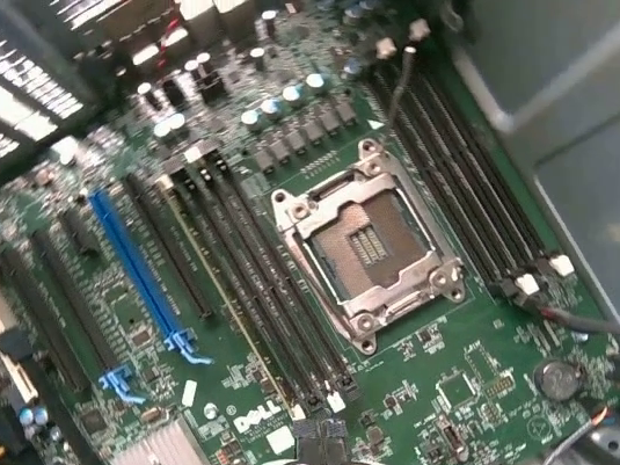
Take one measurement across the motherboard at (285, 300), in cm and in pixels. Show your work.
Actual span ≈ 31.0 cm
Edges: (38, 446), (514, 167)
Span in the image = √((514 − 38)² + (446 − 167)²) = 552 px
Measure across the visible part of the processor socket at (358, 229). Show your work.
Actual span ≈ 8.3 cm
Edges: (329, 179), (407, 312)
Span in the image = √((407 − 329)² + (312 − 179)²) = 154 px
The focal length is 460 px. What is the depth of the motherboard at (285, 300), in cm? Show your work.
Depth = focal length × actual span ÷ span in the image = 460 × 31.0 ÷ 552 = 25.8 cm
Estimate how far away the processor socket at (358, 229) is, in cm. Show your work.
Depth = focal length × actual span ÷ span in the image = 460 × 8.3 ÷ 154 = 24.8 cm
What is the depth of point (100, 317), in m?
0.258
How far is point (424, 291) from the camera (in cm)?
24.5
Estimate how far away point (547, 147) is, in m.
0.221
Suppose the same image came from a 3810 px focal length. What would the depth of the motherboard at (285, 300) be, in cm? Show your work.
Depth = focal length × actual span ÷ span in the image = 3810 × 31.0 ÷ 552 = 214.0 cm
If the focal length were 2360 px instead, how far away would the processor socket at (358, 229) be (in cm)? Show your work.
Depth = focal length × actual span ÷ span in the image = 2360 × 8.3 ÷ 154 = 127.2 cm
